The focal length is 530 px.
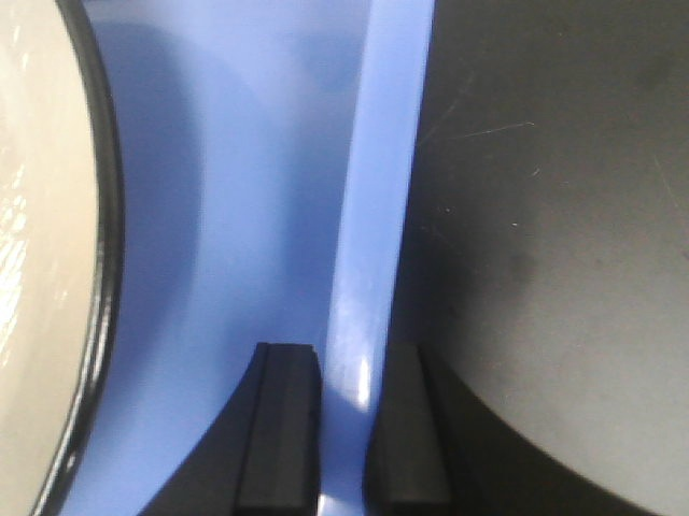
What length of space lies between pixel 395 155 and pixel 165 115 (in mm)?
102

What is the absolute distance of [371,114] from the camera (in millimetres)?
104

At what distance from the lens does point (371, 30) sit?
0.105m

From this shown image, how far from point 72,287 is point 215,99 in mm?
75

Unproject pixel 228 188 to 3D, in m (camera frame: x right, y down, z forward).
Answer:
(-0.036, -0.017, 0.168)

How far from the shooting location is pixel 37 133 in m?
0.137

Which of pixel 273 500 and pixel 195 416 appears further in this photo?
pixel 195 416

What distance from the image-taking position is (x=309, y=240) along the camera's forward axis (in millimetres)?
164

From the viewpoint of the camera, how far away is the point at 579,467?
7.23 inches

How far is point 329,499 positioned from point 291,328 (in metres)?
0.072

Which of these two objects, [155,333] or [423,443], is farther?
[155,333]

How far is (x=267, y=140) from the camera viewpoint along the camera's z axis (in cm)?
16.8

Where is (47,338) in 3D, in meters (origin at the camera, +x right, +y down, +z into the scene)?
(-0.071, 0.023, 0.129)

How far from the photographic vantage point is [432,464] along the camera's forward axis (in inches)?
2.94

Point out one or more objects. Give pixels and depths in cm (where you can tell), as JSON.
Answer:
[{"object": "table", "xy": [560, 269]}, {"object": "disk", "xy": [43, 269], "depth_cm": 14.0}, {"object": "tray", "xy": [361, 238], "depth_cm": 10.2}]

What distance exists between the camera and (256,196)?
0.167m

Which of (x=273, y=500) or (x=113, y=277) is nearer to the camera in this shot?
(x=273, y=500)
